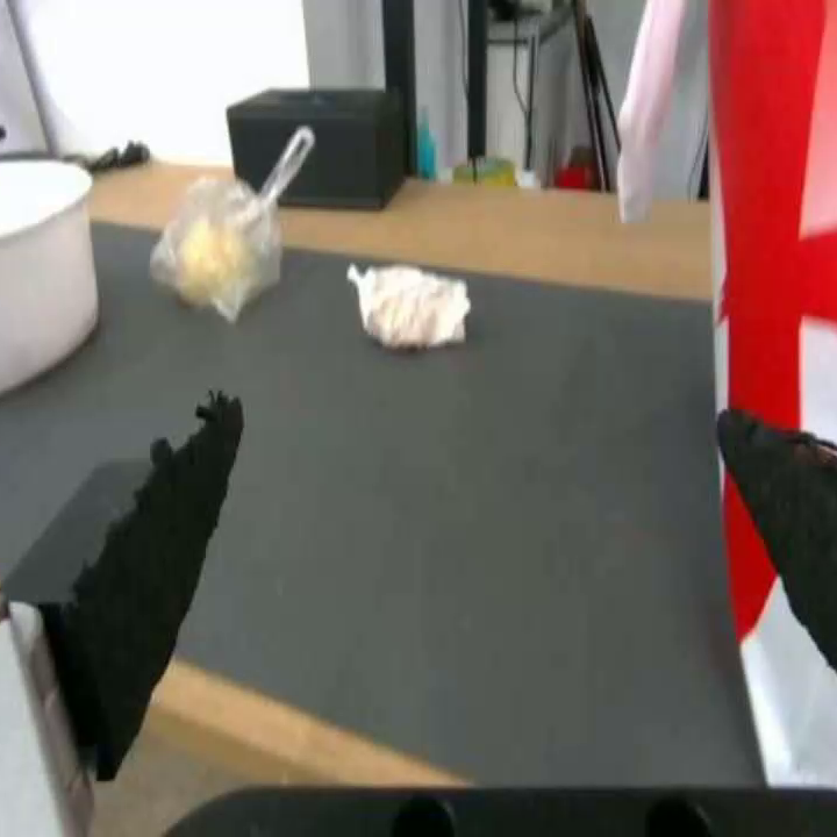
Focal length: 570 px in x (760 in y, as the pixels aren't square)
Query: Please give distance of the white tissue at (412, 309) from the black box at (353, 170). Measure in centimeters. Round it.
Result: 33 cm
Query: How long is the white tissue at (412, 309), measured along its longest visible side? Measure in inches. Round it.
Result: 4 in
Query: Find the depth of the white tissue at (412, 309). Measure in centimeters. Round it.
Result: 45 cm
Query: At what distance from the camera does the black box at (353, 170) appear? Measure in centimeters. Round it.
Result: 72 cm
